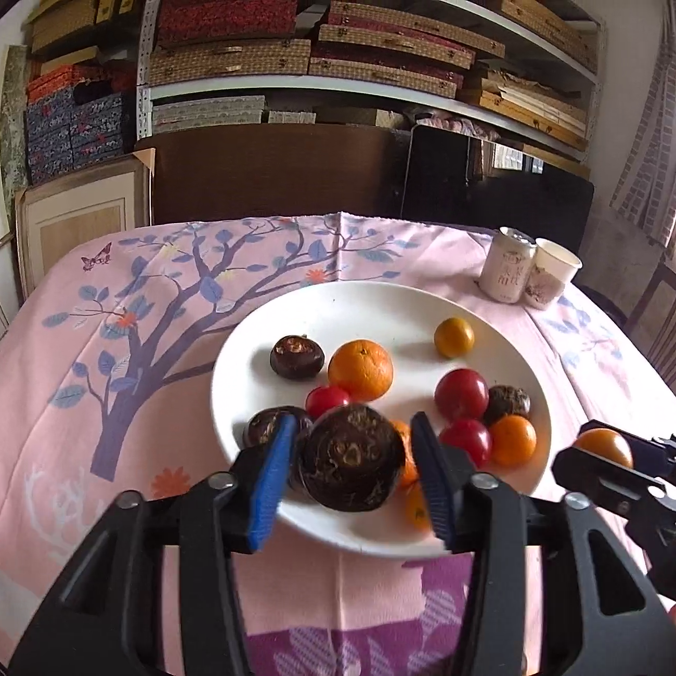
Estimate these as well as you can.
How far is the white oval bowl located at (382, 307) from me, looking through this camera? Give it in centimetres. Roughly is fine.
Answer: 32
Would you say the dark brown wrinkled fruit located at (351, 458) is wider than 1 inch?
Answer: Yes
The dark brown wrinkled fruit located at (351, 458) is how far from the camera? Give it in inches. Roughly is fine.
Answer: 4
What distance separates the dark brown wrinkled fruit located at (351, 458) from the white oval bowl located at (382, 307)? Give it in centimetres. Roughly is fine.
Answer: 23
